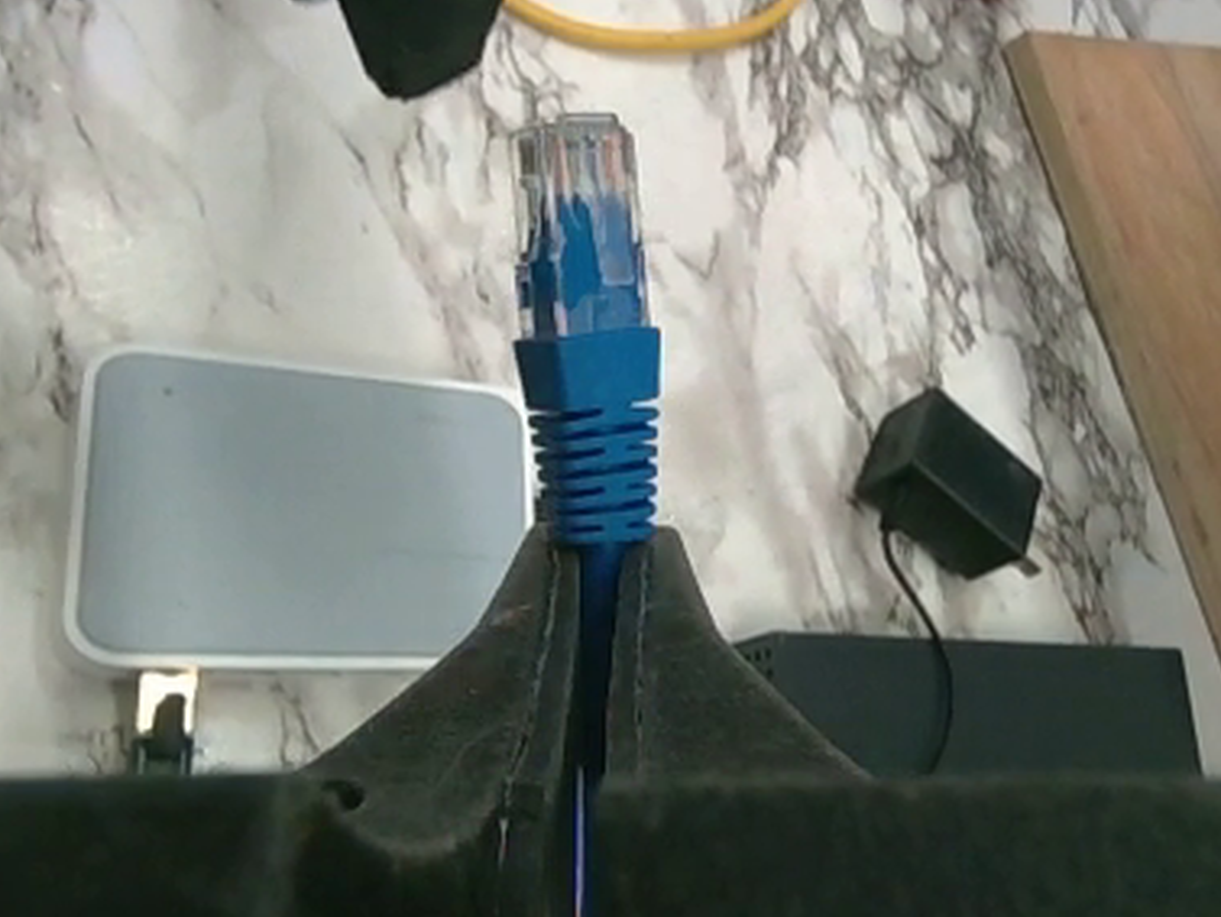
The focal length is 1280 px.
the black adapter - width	4.0 cm
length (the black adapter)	5.8 cm
